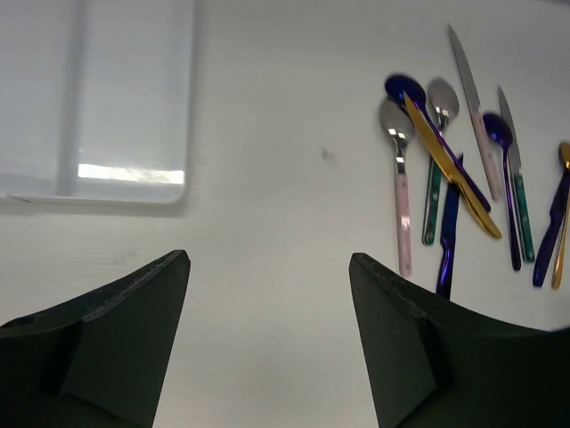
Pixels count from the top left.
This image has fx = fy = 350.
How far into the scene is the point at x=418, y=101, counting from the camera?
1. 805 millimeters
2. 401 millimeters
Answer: 2. 401 millimeters
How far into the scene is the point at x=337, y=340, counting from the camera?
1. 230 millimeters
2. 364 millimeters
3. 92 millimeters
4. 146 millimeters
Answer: 2. 364 millimeters
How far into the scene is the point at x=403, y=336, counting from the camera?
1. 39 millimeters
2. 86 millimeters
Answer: 2. 86 millimeters
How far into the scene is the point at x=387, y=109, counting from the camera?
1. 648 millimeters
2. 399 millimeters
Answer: 2. 399 millimeters
